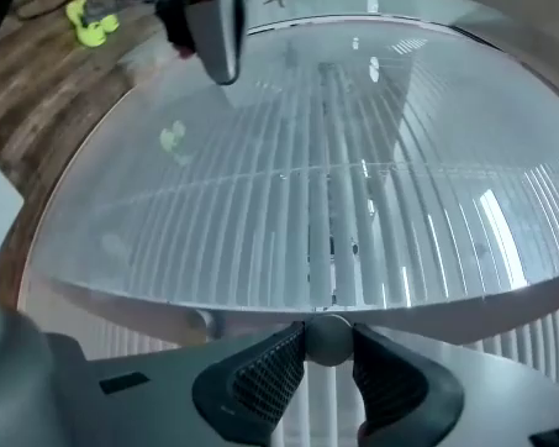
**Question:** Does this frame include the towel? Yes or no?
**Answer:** no

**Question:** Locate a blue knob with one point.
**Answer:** no blue knob visible

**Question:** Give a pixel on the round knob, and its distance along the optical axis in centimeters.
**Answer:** (328, 348), 9.8 cm

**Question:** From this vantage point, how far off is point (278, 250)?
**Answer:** 17.4 cm

